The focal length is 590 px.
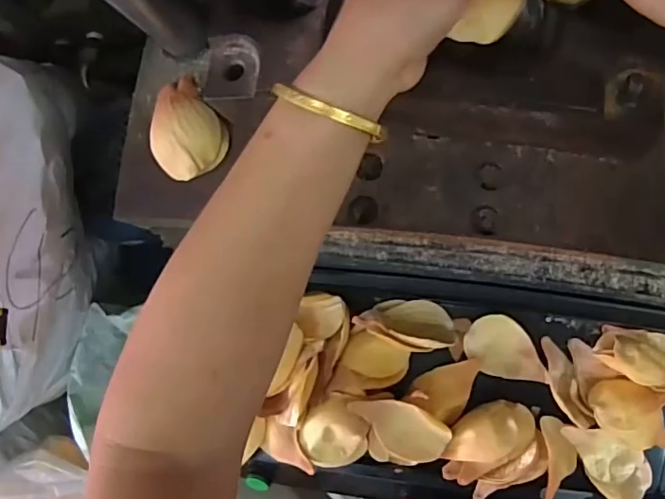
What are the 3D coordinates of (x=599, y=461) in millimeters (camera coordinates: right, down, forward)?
(245, 186, 469)

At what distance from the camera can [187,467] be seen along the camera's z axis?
24.1 cm

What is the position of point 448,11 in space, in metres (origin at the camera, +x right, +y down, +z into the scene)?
(0.049, -0.111, 0.248)

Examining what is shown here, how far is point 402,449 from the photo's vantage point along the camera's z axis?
491 millimetres

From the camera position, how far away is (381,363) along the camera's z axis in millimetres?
508

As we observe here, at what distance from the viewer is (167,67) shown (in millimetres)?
470

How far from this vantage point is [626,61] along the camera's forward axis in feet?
0.987

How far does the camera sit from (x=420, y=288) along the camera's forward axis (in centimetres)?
52.3

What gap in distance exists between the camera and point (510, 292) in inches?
19.64

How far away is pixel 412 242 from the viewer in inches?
17.48

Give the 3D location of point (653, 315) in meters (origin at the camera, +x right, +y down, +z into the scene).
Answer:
(0.288, 0.048, 0.469)

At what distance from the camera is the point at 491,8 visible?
27.8cm
